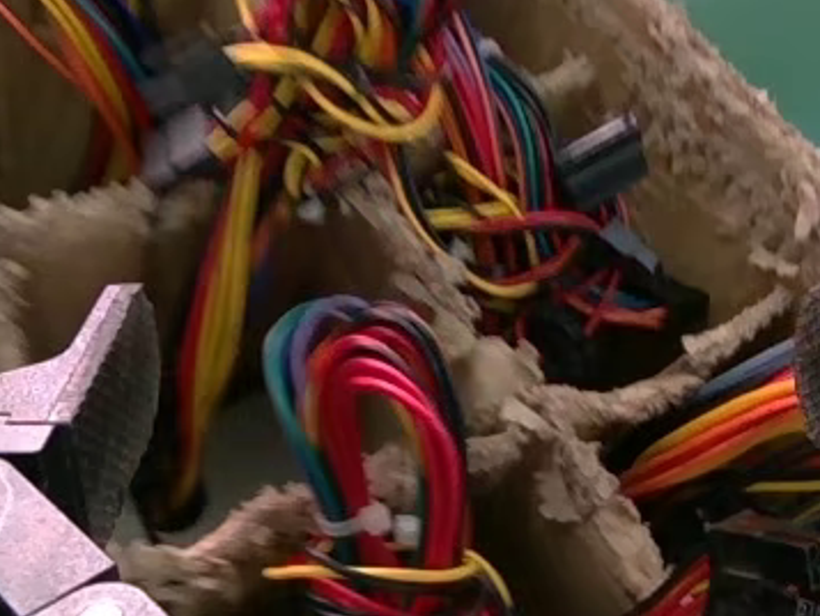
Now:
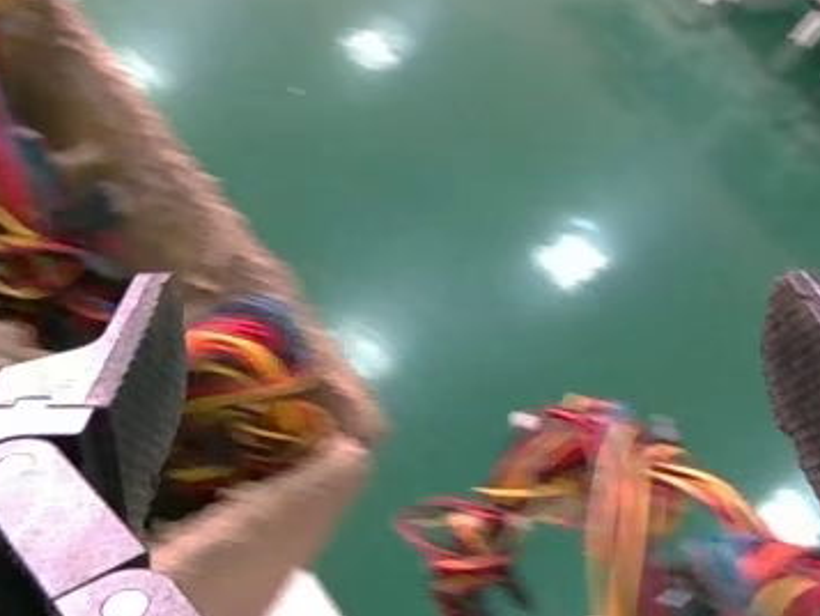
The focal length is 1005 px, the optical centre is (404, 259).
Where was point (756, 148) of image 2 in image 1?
out of view
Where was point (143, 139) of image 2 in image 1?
[662, 44]
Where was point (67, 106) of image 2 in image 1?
[540, 8]
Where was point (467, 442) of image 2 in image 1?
out of view
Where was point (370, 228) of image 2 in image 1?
hidden
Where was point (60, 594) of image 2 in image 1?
on the gripper
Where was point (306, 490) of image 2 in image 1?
out of view
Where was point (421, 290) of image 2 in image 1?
hidden
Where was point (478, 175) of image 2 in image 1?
out of view
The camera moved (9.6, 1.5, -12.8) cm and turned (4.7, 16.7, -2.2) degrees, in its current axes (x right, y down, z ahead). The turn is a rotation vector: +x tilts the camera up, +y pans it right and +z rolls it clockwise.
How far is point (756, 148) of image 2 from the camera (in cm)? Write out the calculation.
In image 1: out of view, so can't triangulate
Estimated depth ≈ 327.0 cm
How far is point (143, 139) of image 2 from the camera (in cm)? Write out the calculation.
In image 1: (662, 44)
Lens distortion: small
Without the rotation = (662, 44) rotated by (-4.7, -16.7, 2.2) degrees = (368, 139)
Disparity in x = 368 - 143 = 225 px
Pixels from centre = 368 - 404 = -36 px
Depth = (focal length × move right - pixels from centre × move ahead) / disparity = (1005 × 9.6 - (-36) × (-12.8)) / 225 = (9648 - 460.8) / 225 = 9187.2 / 225 = 40.8 cm
